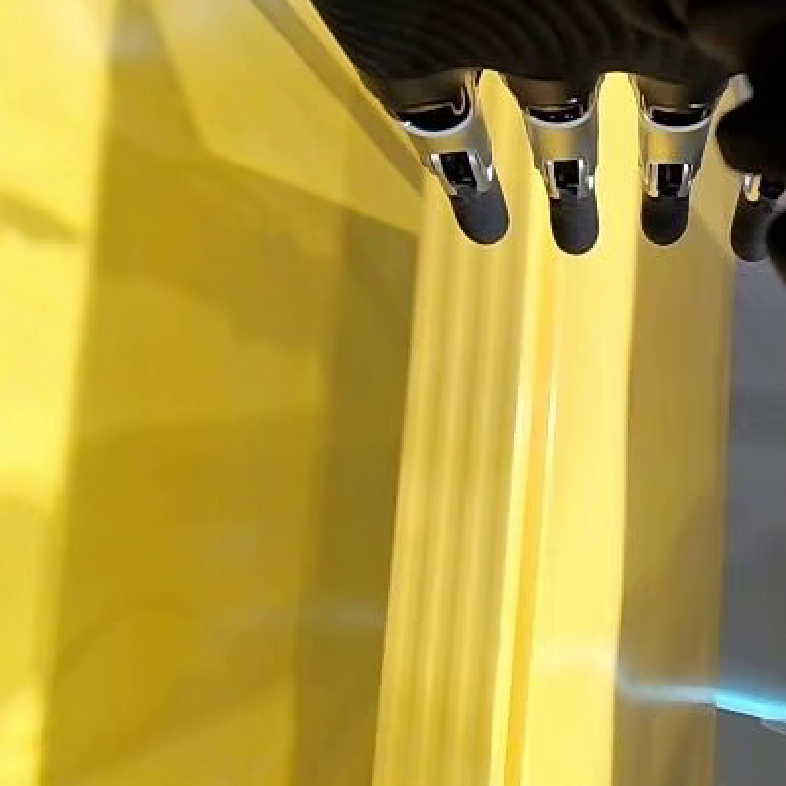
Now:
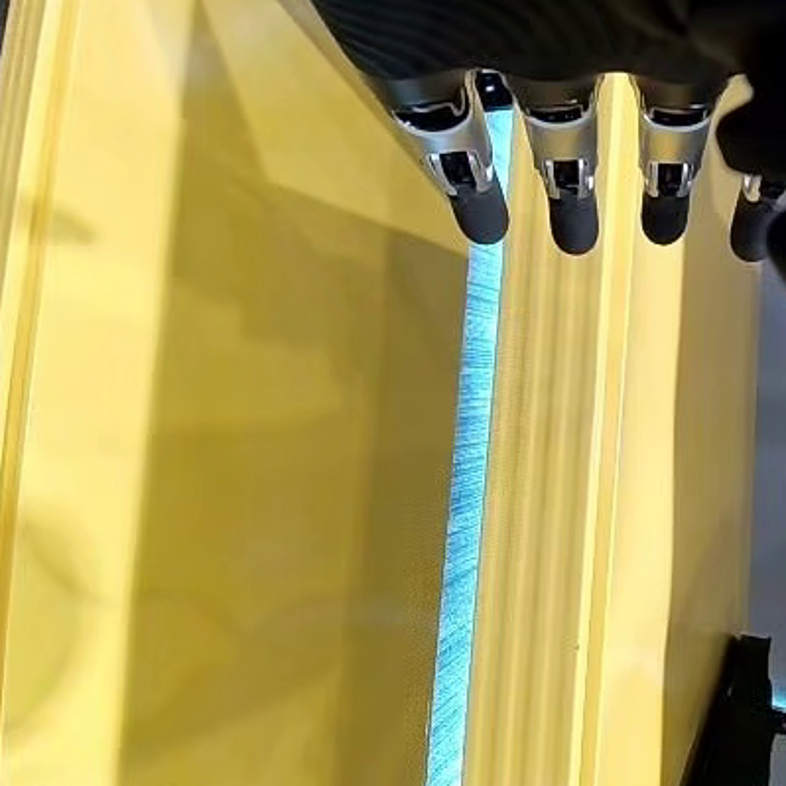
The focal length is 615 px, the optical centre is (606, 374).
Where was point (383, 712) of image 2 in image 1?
[342, 714]
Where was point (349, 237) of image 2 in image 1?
[300, 217]
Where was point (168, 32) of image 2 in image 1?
out of view
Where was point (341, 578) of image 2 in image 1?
[295, 576]
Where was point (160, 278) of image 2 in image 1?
[87, 256]
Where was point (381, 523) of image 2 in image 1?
[338, 517]
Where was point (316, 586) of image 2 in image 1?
[267, 584]
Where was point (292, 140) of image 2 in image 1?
[235, 112]
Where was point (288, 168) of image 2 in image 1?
[231, 142]
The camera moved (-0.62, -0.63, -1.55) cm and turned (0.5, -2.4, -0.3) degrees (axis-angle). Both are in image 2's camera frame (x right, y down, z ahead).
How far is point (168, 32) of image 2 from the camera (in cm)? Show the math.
In image 1: out of view, so can't triangulate
Depth by eye: about 37.1 cm
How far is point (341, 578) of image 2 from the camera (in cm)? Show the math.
In image 1: (295, 576)
Lens distortion: small
Without the rotation = (295, 576) rotated by (-0.5, 2.4, 0.3) degrees = (325, 576)
Parallax in x = 325 - 341 = -16 px
Pixels from centre = 325 - 606 = -281 px
Depth = (focal length * move right - pixels from centre * move ahead) / parallax = (615 * (-0.62) - (-281) * (-1.55)) / (-16) = (-381.3 - 435.55) / (-16) = -816.85 / (-16) = 51.1 cm
